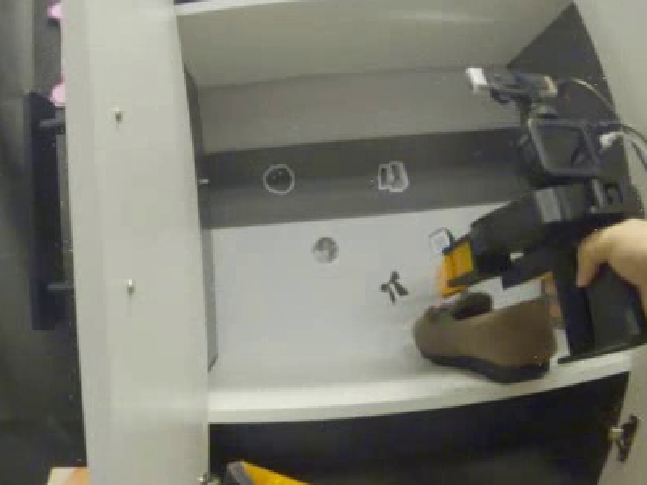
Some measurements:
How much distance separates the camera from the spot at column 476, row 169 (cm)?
About 76.8 centimeters.
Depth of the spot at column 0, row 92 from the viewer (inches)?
About 37.5 inches.
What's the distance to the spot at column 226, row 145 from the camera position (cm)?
About 73.7 centimeters.
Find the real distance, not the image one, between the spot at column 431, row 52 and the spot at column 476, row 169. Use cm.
About 20.1 centimeters.
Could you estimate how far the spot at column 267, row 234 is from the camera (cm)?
About 73.7 centimeters.
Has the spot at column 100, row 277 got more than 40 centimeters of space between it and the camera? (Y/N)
N.
